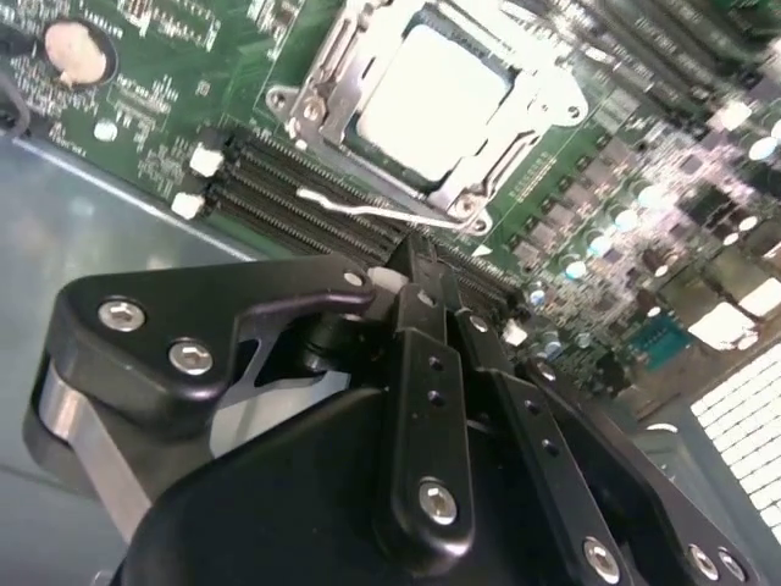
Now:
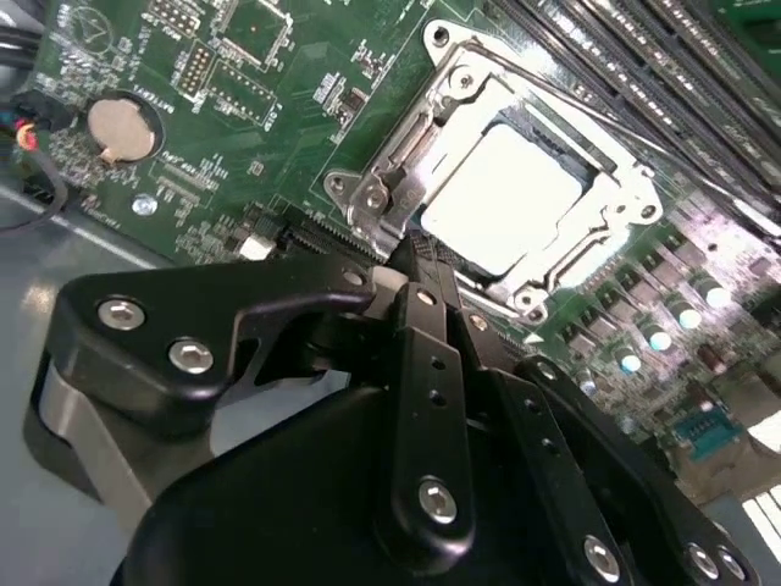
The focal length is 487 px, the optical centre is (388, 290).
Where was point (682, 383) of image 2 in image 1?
[632, 293]
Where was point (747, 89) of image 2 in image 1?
out of view
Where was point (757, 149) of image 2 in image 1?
[670, 42]
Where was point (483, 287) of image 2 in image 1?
[425, 196]
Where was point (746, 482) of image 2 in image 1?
[693, 384]
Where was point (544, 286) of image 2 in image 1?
[484, 193]
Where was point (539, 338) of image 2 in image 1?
[487, 250]
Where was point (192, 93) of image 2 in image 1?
[137, 16]
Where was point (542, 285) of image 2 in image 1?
[481, 192]
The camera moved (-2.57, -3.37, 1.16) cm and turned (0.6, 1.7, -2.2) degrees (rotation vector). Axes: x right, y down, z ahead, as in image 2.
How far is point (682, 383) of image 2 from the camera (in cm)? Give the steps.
Match in image 1: (632, 293)
Lens distortion: small
With the camera's turn undone = (632, 293) rotated by (-0.6, -1.7, 2.2) degrees = (614, 307)
Shift in y = 307 − 383 = -76 px
Pixels from centre = 307 − 290 = 17 px
Depth = (focal length × move down − pixels from centre × move ahead) / shift = (487 × (-3.37) − 17 × 1.16) / (-76) = (-1641.19 − 19.72) / (-76) = -1660.91 / (-76) = 21.9 cm
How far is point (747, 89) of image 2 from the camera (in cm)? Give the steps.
Match in image 1: out of view, so can't triangulate
Depth ≈ 14.6 cm
